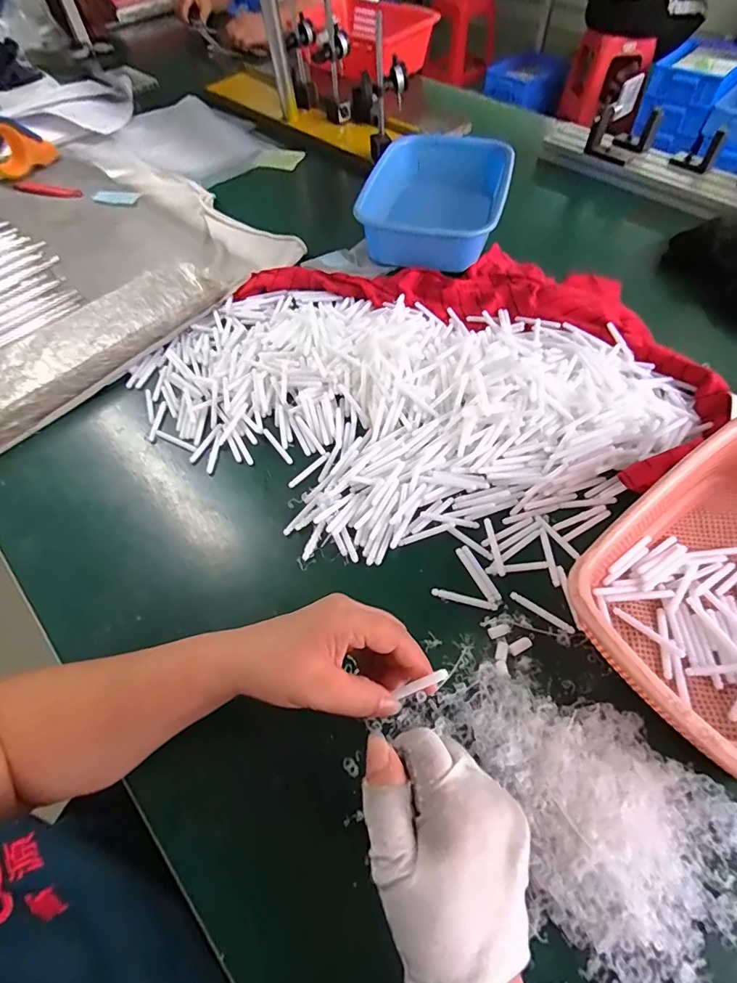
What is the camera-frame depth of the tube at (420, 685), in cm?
29.9
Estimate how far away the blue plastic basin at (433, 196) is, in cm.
73.0
